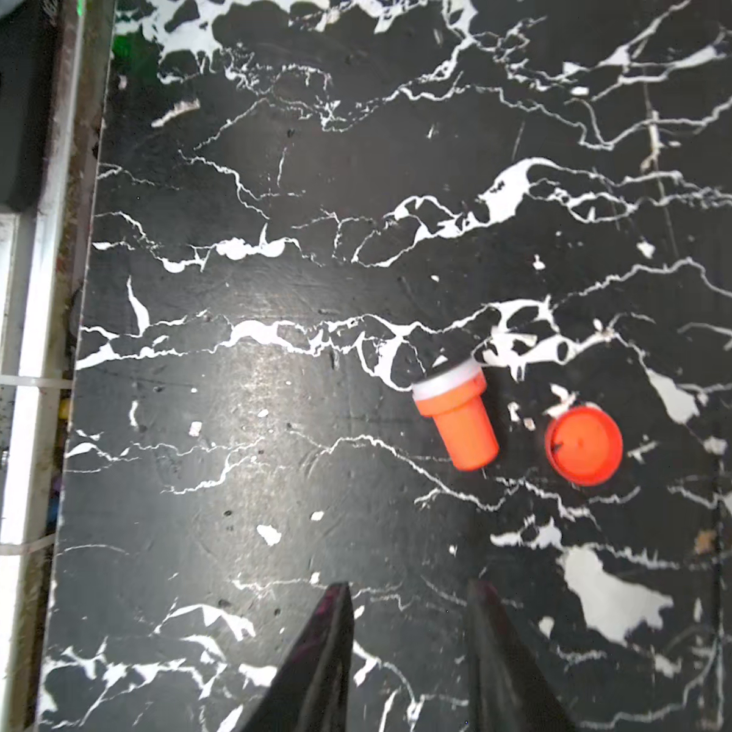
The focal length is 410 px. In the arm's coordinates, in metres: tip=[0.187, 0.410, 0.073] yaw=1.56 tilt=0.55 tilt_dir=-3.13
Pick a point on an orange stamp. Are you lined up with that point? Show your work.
Orange stamp: at (455, 419)
Where the gripper would land: (416, 528)
Offset right in the picture ≈ 0.014 m
Offset up in the picture ≈ 0.039 m
Picture right, in the arm's axes = (cos(yaw), sin(yaw)) = (cos(1.56), sin(1.56)) = (0.011, 1.000)
Picture up, in the arm's axes = (-sin(yaw), cos(yaw)) = (-1.000, 0.011)
Move = offset right × picture right + offset up × picture up = 0.014 × (0.011, 1.000) + 0.039 × (-1.000, 0.011) = (-0.039, 0.014) m
Target = tip + move = (0.187, 0.410) + (-0.039, 0.014) = (0.148, 0.424) m
Distance to move = √((-0.039)² + 0.014²) = 0.041 m
Lined up (within 0.02 m)? 0.041 ≥ 0.02, so no
